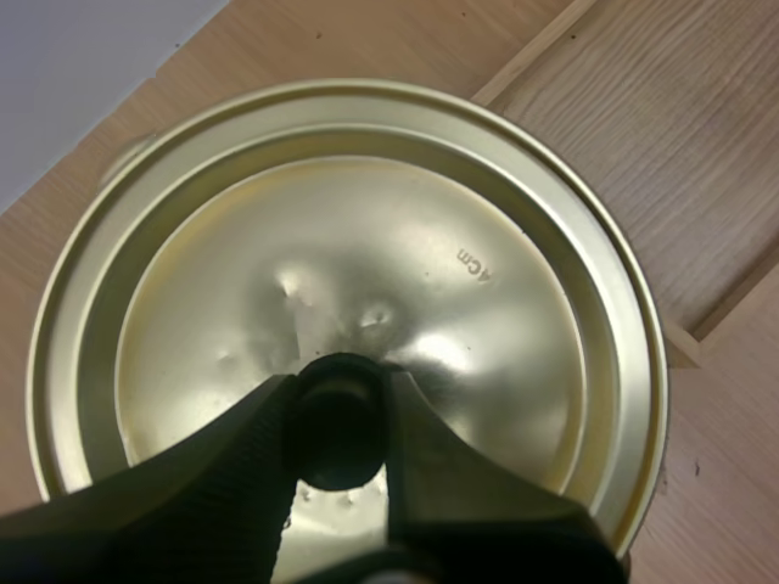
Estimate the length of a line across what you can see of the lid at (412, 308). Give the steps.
Real span ≈ 17.0 cm
Edges: (55, 272), (660, 334)
Span in pixels = √((660 − 55)² + (334 − 272)²) = 608 px
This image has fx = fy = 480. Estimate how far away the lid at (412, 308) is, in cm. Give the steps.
Depth = focal length × real span / span in pixels = 480 × 17.0 / 608 = 13.4 cm
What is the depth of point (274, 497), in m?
0.106
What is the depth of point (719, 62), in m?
0.237
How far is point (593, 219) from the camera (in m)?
0.133
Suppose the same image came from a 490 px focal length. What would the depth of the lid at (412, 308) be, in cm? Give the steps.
Depth = focal length × real span / span in pixels = 490 × 17.0 / 608 = 13.7 cm
